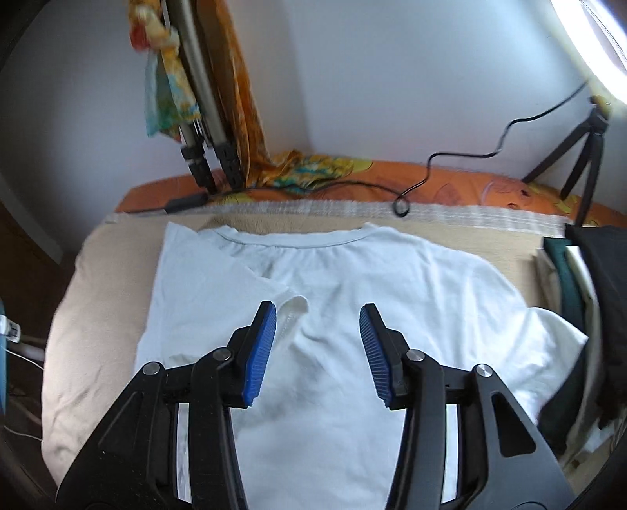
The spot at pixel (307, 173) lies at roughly 26.3 centimeters from the camera.
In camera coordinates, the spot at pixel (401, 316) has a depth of 15.4 centimeters.
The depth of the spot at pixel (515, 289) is 14.7 centimeters.
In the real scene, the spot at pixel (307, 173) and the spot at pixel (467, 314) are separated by 21.1 centimeters, point to point.
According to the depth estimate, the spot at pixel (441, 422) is 4.2 centimeters from the camera.
